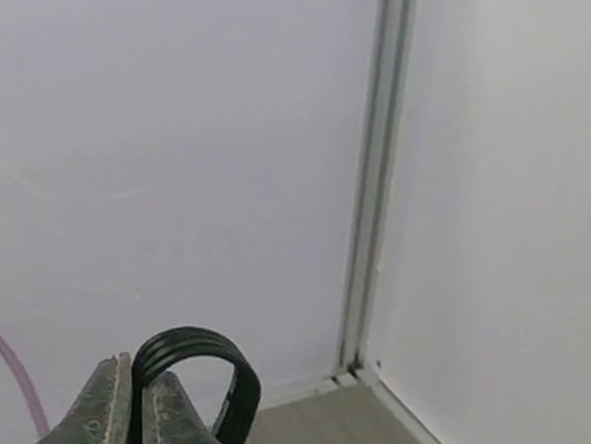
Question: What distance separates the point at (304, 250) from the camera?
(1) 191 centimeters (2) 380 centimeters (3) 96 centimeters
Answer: (3) 96 centimeters

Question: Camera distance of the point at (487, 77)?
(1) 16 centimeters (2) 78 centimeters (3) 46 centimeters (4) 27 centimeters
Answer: (2) 78 centimeters

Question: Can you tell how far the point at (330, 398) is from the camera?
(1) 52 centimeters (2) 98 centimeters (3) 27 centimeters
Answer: (2) 98 centimeters

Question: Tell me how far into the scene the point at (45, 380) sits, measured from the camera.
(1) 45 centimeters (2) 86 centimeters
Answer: (2) 86 centimeters

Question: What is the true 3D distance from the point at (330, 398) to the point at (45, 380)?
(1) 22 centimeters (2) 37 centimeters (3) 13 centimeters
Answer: (2) 37 centimeters

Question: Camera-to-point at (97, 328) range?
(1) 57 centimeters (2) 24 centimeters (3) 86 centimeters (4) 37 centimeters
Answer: (3) 86 centimeters

